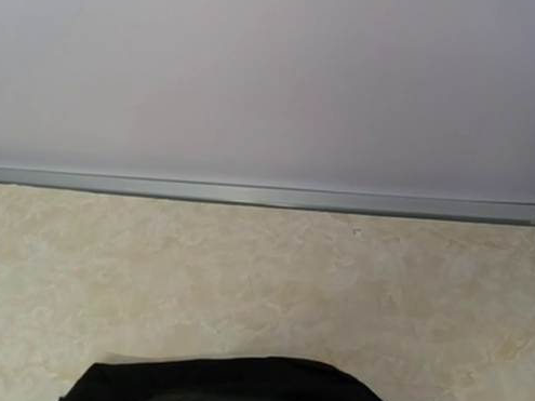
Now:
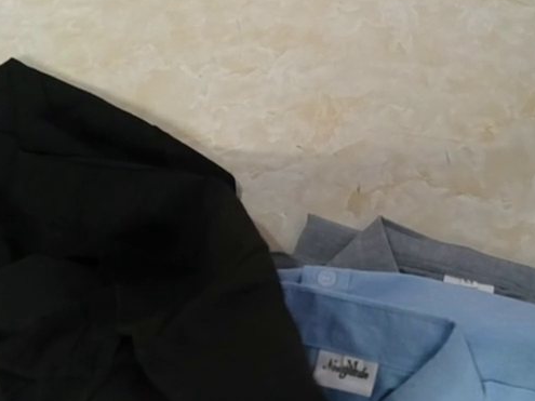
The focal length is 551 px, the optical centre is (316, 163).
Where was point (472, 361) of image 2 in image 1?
out of view
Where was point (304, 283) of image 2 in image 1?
out of view
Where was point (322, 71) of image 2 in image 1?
[324, 327]
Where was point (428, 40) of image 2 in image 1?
[415, 291]
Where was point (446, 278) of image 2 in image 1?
out of view
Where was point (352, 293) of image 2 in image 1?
out of view
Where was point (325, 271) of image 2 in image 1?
out of view
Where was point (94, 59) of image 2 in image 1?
[124, 311]
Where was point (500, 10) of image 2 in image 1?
[479, 255]
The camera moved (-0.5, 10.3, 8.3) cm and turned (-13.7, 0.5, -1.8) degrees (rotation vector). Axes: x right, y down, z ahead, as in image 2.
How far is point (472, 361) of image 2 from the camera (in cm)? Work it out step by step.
Same point in image 1: out of view, so can't triangulate
Estimated depth ≈ 26.9 cm
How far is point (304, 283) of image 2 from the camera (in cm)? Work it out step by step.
Same point in image 1: out of view, so can't triangulate
Estimated depth ≈ 32.2 cm
